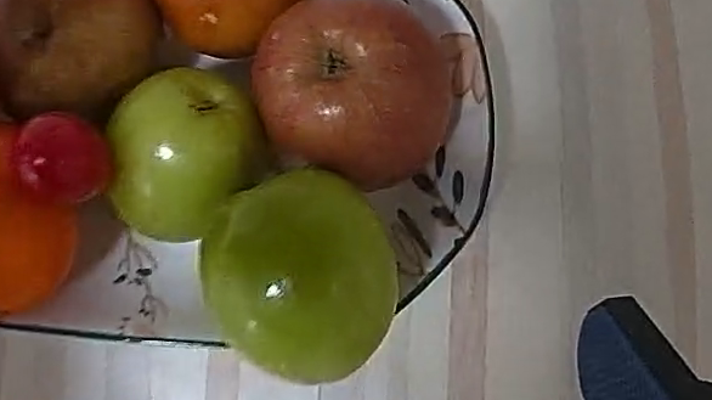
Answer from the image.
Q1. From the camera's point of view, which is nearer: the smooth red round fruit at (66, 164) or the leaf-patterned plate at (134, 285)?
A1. smooth red round fruit

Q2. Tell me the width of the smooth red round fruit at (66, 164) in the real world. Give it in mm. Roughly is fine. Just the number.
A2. 29

